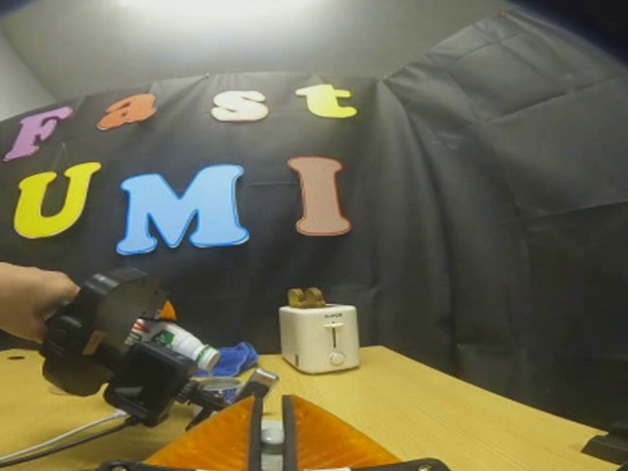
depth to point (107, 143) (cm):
85
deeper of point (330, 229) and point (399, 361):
point (330, 229)
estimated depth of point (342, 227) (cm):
85
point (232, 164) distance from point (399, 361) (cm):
72
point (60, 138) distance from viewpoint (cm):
82
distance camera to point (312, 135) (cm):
92
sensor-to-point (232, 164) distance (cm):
85
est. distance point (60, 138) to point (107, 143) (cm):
24
